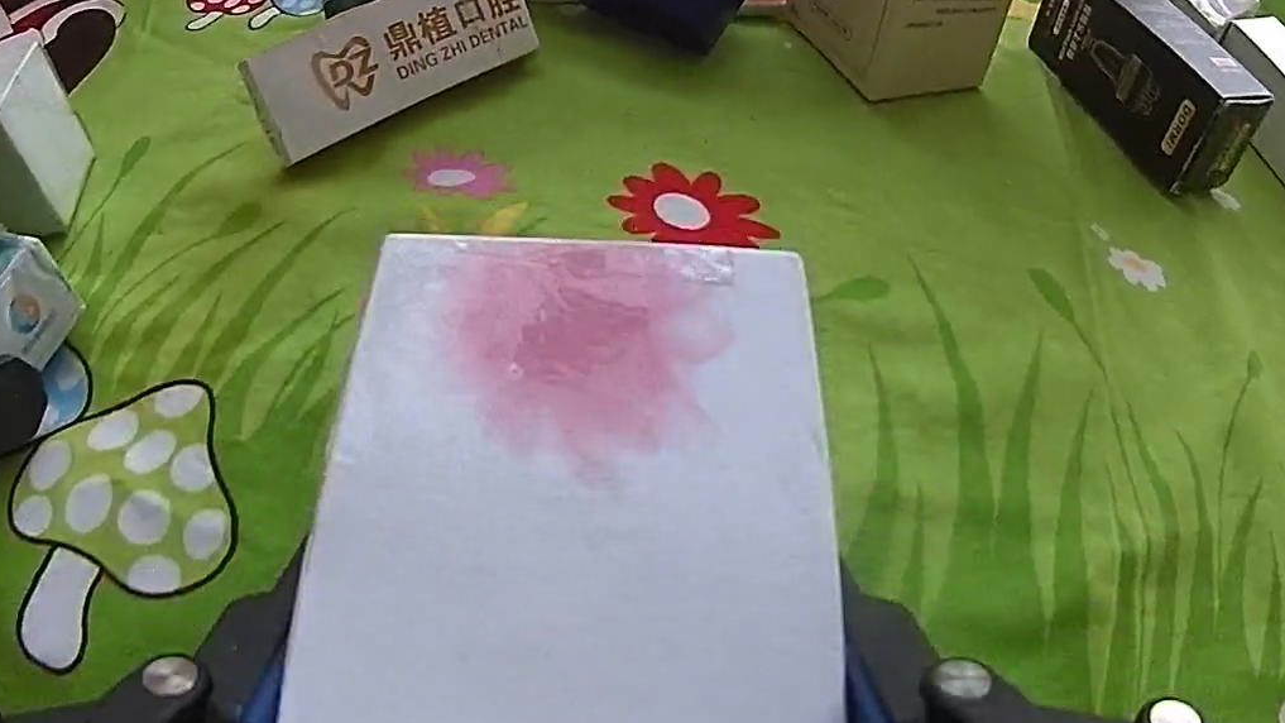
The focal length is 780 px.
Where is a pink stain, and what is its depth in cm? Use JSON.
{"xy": [579, 350], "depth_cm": 10.4}
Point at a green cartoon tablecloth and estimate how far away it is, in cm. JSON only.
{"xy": [1064, 494], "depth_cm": 13.3}
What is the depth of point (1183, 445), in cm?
13.8
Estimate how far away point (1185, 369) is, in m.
0.151
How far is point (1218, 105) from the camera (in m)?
0.159
